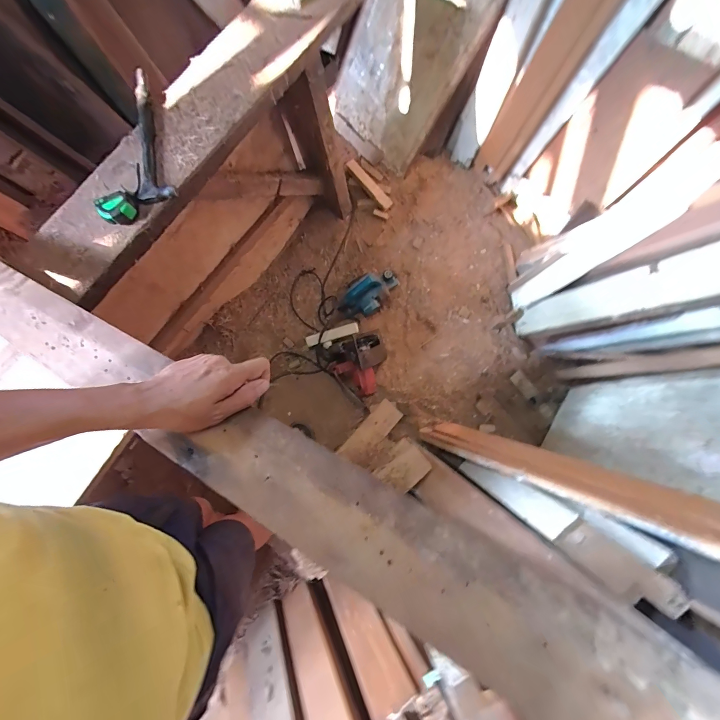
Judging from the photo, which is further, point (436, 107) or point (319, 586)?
point (436, 107)

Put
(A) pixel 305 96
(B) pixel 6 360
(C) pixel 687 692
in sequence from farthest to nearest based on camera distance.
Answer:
(A) pixel 305 96 → (B) pixel 6 360 → (C) pixel 687 692

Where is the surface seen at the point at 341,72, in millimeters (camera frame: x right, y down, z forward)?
(-70, -1117, 1353)

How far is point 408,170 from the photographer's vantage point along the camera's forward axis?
1483 mm

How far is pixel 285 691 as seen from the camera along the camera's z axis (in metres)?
0.861

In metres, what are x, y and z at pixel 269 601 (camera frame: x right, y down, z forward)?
(-0.292, 0.777, 1.122)

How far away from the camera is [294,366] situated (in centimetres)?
138.9

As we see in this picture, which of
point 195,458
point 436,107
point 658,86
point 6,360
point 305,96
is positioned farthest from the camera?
point 436,107

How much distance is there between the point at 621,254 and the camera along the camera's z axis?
1.024m

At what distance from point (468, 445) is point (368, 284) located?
0.676 meters

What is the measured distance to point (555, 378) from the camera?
1.379 meters

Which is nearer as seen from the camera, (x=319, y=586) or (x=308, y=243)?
(x=319, y=586)

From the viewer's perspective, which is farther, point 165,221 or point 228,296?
point 228,296

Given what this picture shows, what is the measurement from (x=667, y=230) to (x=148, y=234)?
127.1cm

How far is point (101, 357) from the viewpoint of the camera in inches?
18.31

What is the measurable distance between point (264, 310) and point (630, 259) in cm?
124.8

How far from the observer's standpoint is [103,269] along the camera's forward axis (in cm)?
73.0

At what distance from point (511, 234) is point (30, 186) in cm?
174.8

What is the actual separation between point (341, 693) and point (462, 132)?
1.863 meters

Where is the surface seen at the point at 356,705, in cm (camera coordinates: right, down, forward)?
(-0.7, 74.8, 75.4)

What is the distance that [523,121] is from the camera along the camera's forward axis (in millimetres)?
1307

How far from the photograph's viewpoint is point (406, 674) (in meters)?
0.752

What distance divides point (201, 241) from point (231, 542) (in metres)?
0.863
